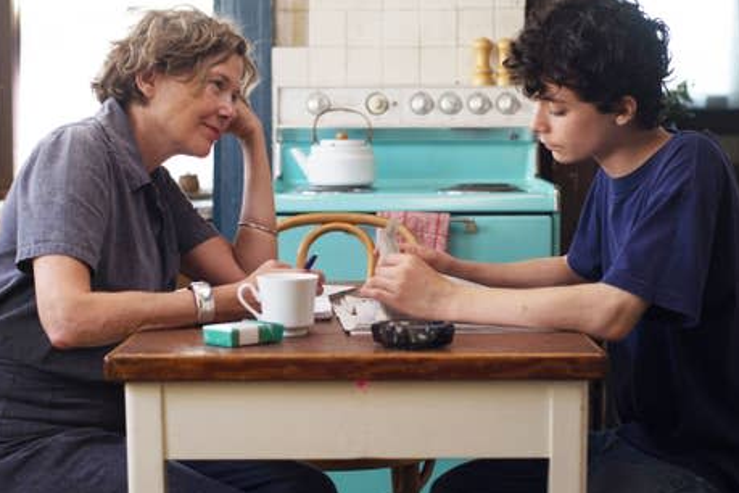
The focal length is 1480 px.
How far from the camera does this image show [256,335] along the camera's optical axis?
6.21 ft

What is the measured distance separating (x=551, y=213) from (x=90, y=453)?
2.15 metres

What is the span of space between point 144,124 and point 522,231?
176cm

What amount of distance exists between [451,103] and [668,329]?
2535mm

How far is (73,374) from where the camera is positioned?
215 cm

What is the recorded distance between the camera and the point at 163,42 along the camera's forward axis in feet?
7.80

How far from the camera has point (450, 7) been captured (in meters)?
4.68

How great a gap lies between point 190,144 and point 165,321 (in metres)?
0.45

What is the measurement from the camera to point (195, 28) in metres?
2.41

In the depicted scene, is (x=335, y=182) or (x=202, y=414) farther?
(x=335, y=182)

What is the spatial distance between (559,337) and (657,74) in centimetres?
49

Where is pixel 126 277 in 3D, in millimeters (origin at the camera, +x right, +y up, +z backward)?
(-368, -48, -2232)

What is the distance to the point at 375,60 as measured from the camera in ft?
15.4

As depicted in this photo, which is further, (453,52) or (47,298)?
(453,52)

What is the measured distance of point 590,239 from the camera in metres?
2.50

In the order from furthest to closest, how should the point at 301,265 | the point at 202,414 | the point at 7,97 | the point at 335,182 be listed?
1. the point at 7,97
2. the point at 335,182
3. the point at 301,265
4. the point at 202,414

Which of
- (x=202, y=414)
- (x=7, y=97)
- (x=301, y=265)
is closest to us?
(x=202, y=414)

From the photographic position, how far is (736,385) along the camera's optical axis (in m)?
2.14

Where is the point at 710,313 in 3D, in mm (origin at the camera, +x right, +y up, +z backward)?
(497, -97, -2144)

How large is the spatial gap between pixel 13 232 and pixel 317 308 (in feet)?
1.56

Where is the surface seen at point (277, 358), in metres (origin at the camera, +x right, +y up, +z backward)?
(-0.11, -0.14, -1.79)

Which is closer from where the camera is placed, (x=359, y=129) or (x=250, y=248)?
(x=250, y=248)

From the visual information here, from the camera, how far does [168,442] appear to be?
71.5 inches
